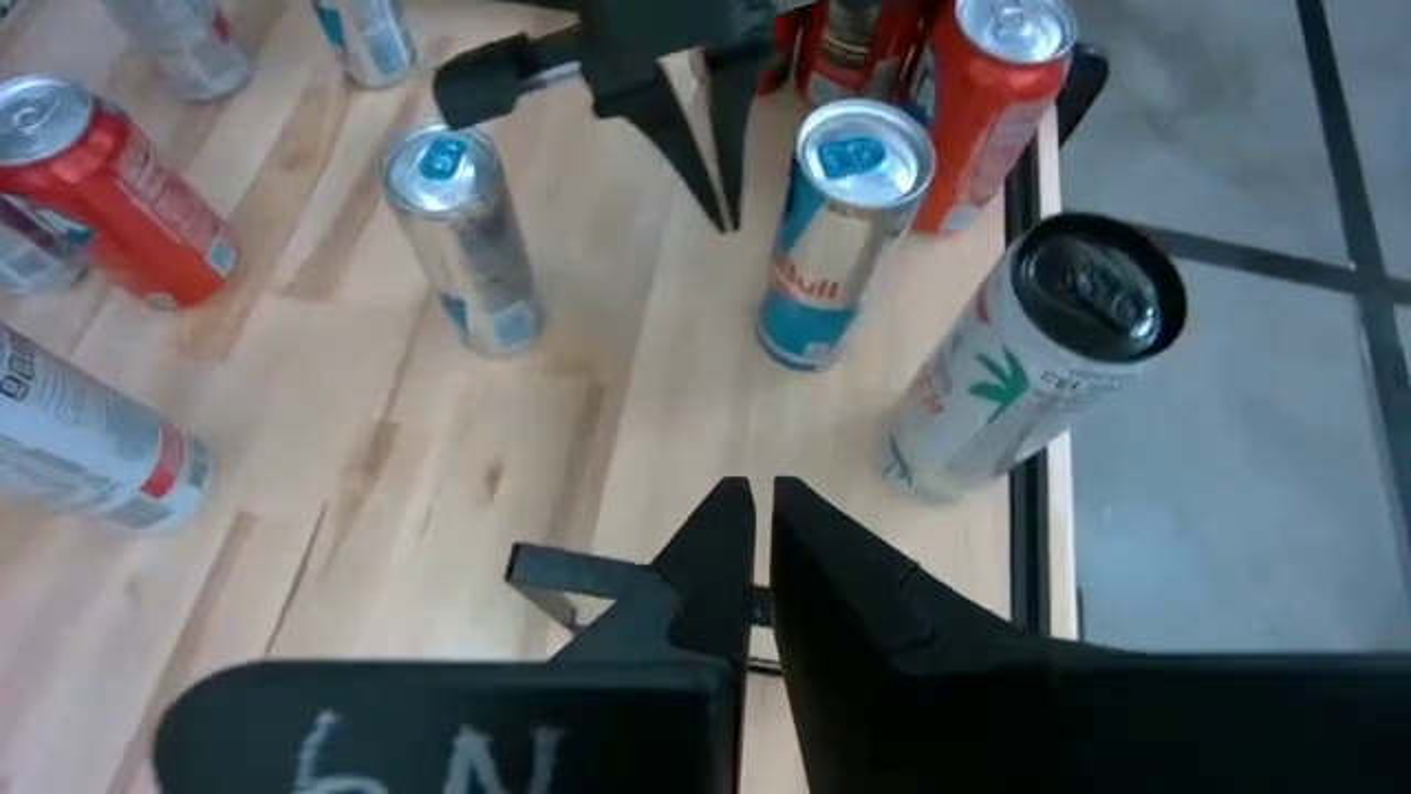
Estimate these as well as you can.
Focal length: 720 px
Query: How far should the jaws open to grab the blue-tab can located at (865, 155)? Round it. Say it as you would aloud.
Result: Four centimetres
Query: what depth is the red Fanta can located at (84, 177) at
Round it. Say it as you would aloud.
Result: Thirty-three centimetres
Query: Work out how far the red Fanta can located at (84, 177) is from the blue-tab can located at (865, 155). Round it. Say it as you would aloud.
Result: Thirty-five centimetres
